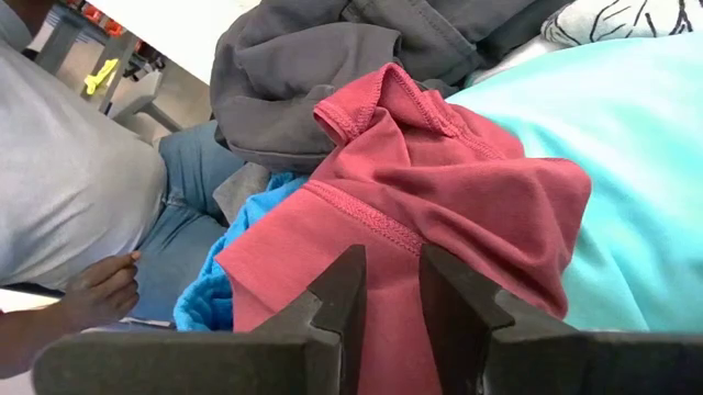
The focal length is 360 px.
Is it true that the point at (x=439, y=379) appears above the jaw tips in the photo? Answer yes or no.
No.

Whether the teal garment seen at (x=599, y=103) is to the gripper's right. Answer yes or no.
Yes.

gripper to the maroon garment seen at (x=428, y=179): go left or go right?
Right.

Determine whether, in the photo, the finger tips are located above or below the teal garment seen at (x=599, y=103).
Below.

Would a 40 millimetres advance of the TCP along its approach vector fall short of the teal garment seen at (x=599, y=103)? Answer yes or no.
Yes.

